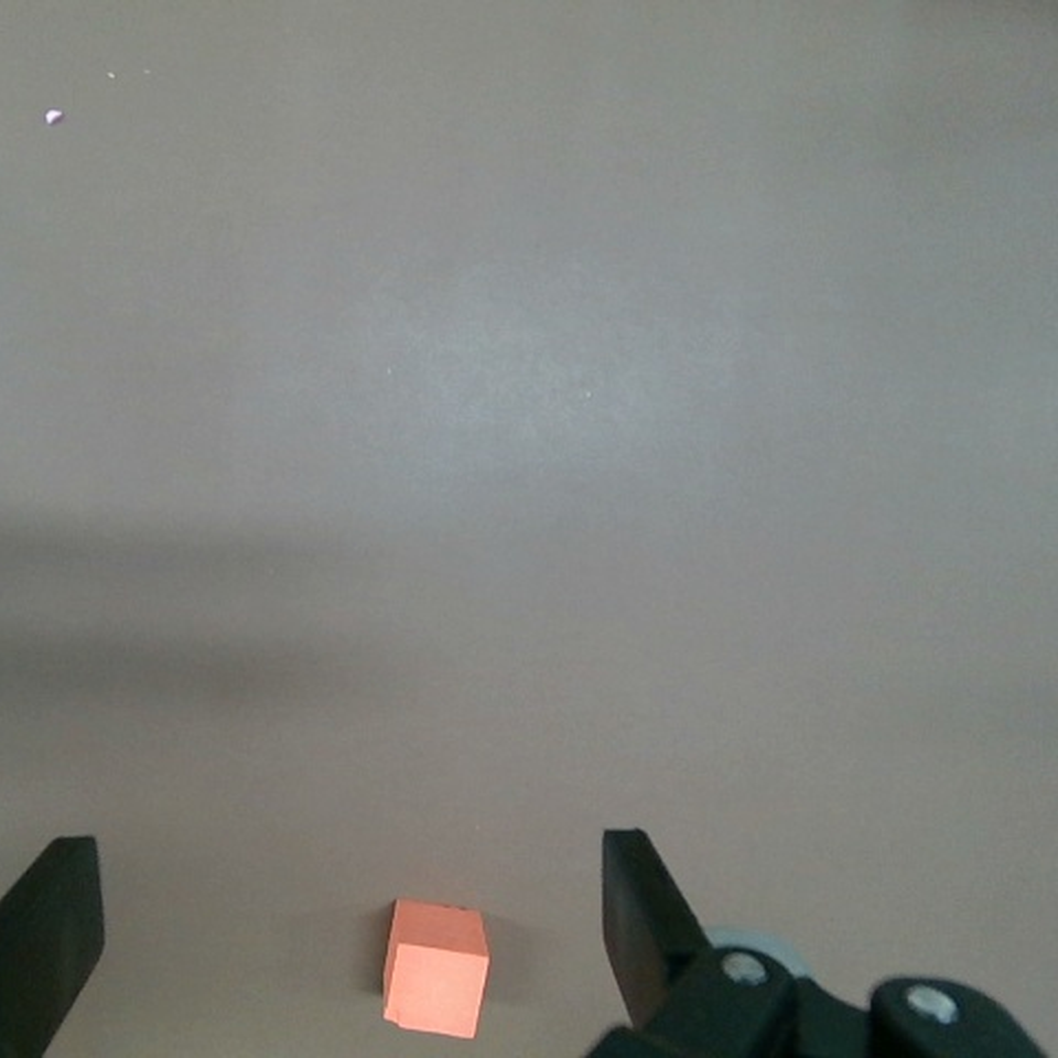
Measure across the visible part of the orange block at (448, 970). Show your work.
True size ≈ 6.7 cm
Edges: (386, 961), (486, 976)
Size in the image = √((486 - 386)² + (976 - 961)²) = 101 px
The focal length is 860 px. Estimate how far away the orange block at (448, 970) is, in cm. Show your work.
Distance from the camera = focal length · true size / size in the image = 860 · 6.7 / 101 = 57.0 cm
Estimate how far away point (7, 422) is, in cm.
56.6
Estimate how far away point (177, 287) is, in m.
0.561
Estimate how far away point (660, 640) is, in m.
0.601
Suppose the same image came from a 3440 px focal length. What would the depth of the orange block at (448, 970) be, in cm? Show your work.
Distance from the camera = focal length · true size / size in the image = 3440 · 6.7 / 101 = 228.2 cm
